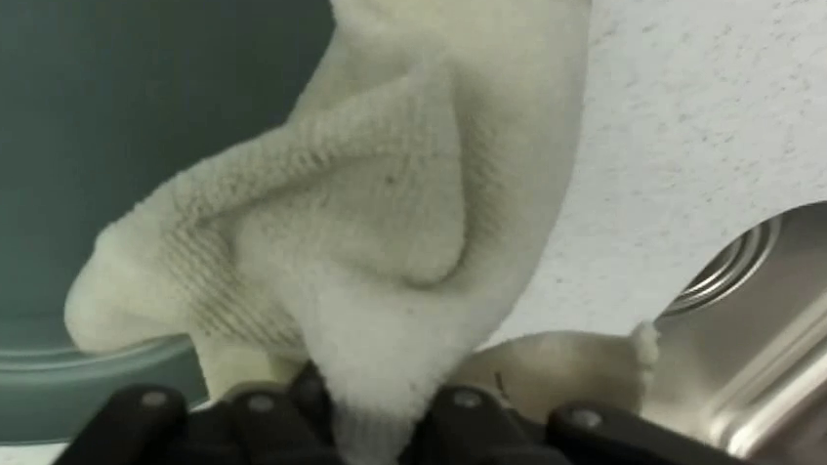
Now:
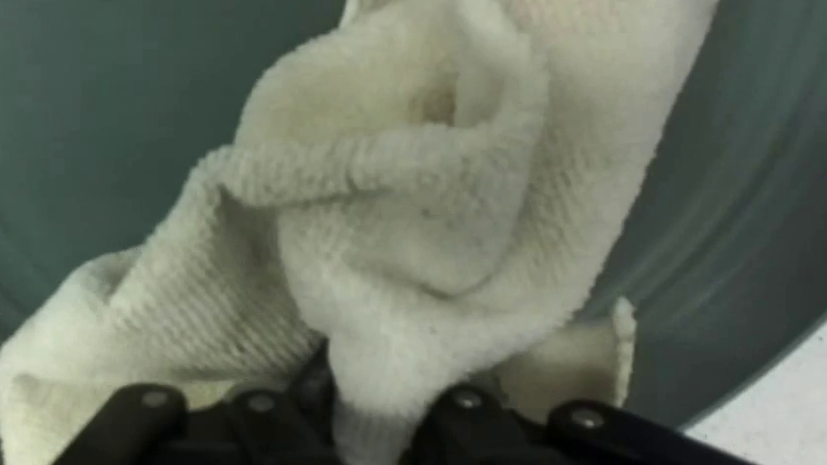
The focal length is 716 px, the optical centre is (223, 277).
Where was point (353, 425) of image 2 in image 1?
on the gripper
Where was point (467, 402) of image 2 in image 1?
on the gripper
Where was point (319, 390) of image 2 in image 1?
on the gripper
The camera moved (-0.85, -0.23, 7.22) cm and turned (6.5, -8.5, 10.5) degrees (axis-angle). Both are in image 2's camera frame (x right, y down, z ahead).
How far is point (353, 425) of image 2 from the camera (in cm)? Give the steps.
Match in image 1: it moves with the camera, so can't triangulate
Depth by eye ≈ 12.1 cm
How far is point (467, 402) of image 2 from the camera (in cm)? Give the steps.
Match in image 1: it moves with the camera, so can't triangulate
Depth by eye ≈ 12.7 cm
